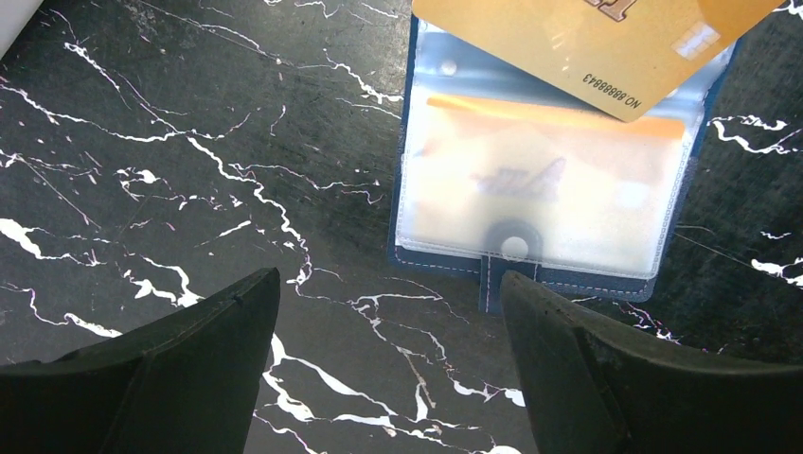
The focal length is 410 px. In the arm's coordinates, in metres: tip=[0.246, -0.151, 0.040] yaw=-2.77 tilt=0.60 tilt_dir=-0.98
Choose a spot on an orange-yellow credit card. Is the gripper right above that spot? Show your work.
Orange-yellow credit card: pixel (617, 51)
Spot straight below the gripper: (396, 257)
Gap right in the image: about 0.066 m
Gap up in the image: about 0.075 m
Image right, in the arm's axes = (cos(yaw), sin(yaw)) = (cos(-2.77), sin(-2.77)) = (-0.932, -0.363)
Image up, in the arm's axes = (-sin(yaw), cos(yaw)) = (0.363, -0.932)
Move = gap right * image right + gap up * image up = 0.066 * (-0.932, -0.363) + 0.075 * (0.363, -0.932) = (-0.034, -0.094) m
Target = tip + move = (0.246, -0.151) + (-0.034, -0.094) = (0.212, -0.245) m
Length of the move = sqrt((-0.034)^2 + (-0.094)^2) = 0.100 m
Lined up (within 0.02 m)? 0.100 >= 0.02, so no
